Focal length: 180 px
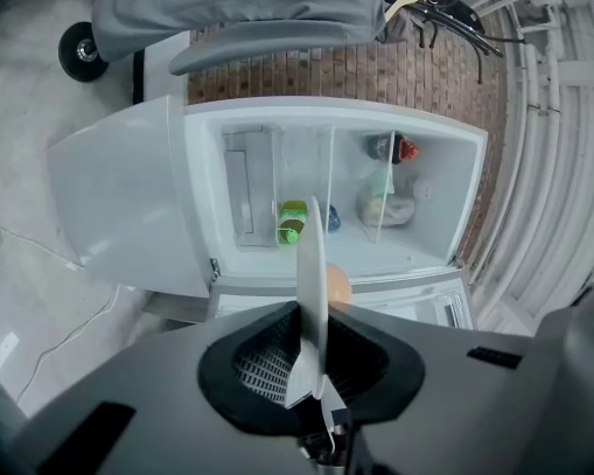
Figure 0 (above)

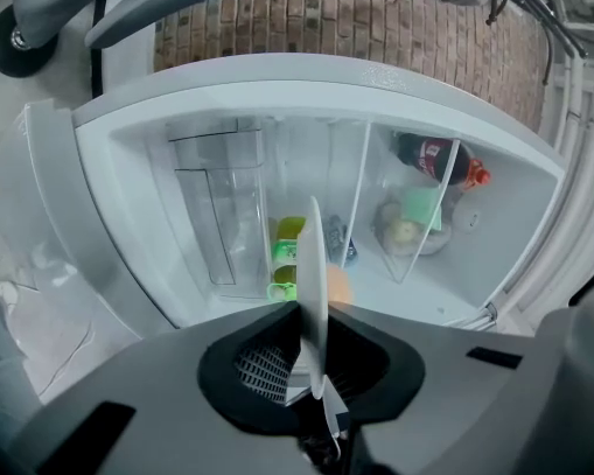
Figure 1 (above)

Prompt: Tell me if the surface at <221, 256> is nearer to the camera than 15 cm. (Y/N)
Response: N.

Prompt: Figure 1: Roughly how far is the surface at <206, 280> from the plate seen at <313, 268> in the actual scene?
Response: About 36.4 cm, straight-line.

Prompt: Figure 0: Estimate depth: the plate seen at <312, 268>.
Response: It's about 10.1 cm away.

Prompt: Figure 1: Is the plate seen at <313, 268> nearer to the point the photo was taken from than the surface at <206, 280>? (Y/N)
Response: Y.

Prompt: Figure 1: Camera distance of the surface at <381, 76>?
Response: About 9.0 cm.

